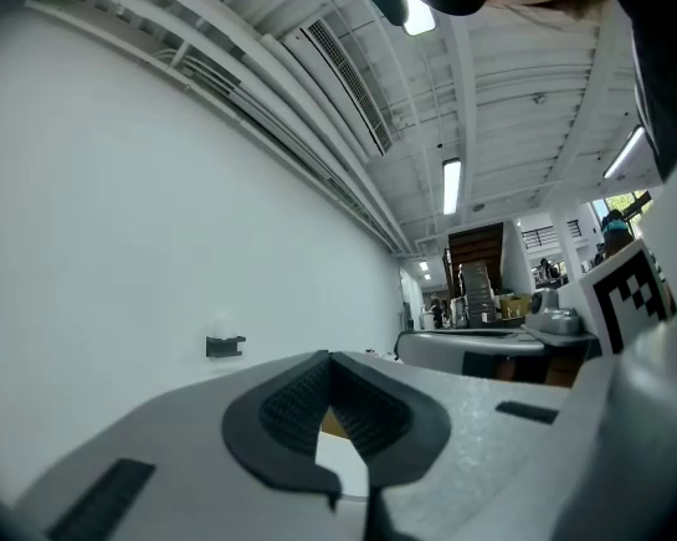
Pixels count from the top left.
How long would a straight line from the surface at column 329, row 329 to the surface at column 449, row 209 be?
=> ~2.39 m
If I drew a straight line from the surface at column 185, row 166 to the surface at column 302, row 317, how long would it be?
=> ~1.22 m
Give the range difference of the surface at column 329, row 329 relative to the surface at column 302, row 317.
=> ~0.28 m
